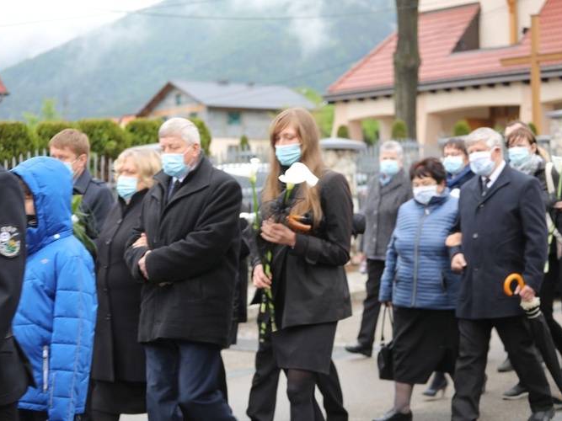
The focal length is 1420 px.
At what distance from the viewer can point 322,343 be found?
8241 millimetres

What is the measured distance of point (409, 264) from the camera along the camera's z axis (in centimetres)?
1032

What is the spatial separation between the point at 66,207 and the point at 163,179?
163cm

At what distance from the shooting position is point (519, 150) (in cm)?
1169

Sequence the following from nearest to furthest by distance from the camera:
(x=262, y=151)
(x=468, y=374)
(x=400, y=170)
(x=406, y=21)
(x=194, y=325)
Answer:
(x=194, y=325) → (x=468, y=374) → (x=400, y=170) → (x=262, y=151) → (x=406, y=21)

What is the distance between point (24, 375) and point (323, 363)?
10.2 feet

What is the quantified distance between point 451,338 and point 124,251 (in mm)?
2754

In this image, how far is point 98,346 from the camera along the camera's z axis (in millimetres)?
8627

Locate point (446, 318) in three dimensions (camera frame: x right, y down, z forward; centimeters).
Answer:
(119, 78, 1021)

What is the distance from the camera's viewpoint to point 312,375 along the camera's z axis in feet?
27.1

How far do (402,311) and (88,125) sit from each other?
9.91 metres

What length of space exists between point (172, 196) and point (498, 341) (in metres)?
7.60

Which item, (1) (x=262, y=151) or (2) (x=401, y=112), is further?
(2) (x=401, y=112)

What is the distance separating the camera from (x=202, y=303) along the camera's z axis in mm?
8002

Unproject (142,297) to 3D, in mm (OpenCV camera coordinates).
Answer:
(-805, 508, 8274)

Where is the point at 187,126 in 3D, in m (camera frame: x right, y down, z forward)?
(-0.55, -0.50, 8.42)

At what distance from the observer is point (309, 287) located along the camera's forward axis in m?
8.27

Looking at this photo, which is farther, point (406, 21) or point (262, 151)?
point (406, 21)

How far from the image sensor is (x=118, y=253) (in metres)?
8.74

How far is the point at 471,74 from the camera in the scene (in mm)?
45007

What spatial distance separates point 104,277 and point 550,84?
34.8 meters

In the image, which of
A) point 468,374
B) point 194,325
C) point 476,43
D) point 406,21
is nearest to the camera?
point 194,325
